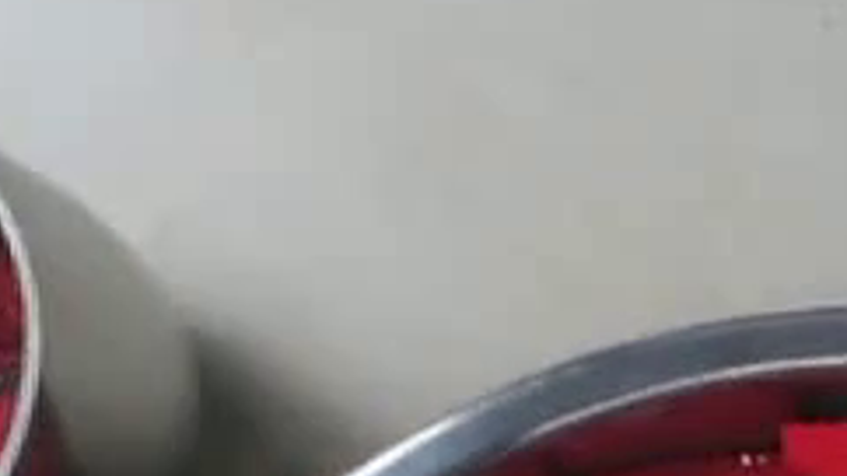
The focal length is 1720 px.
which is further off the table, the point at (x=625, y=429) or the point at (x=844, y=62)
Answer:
the point at (x=625, y=429)
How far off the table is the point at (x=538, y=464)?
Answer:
about 1.3 in
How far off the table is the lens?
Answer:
about 9.7 in
